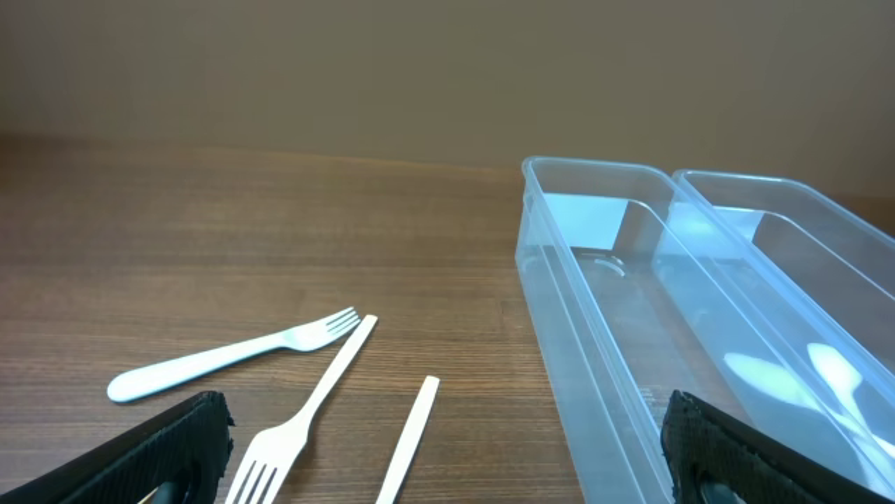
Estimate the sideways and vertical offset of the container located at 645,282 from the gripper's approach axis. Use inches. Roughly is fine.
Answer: right: 7 inches, down: 6 inches
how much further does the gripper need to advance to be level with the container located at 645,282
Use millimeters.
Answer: 306 millimeters
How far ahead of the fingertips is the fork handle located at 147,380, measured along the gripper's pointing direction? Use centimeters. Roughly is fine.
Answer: 15 centimeters
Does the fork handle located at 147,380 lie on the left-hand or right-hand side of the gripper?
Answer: left
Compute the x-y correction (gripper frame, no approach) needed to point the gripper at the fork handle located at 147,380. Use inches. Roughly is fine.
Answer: left: 7 inches, down: 5 inches
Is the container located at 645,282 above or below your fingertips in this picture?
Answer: above
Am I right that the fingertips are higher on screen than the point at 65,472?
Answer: yes
